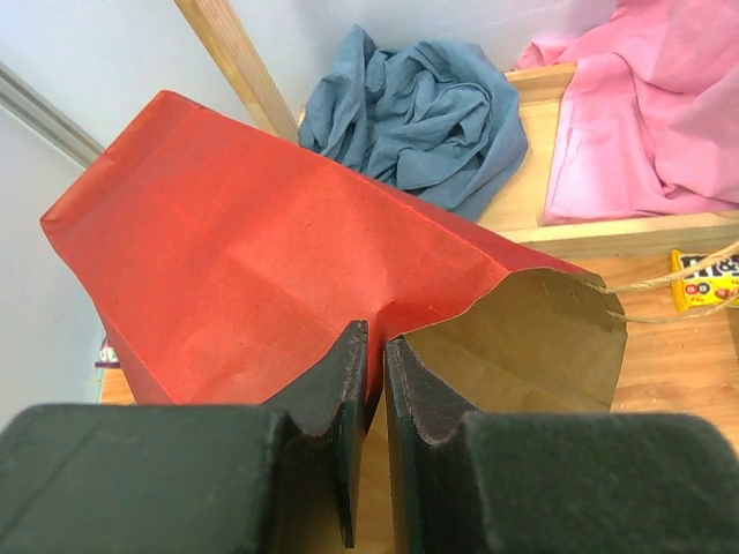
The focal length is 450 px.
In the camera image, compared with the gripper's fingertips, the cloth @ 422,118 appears higher.
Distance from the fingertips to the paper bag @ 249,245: 78mm.
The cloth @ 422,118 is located 403mm from the end effector's fingertips.
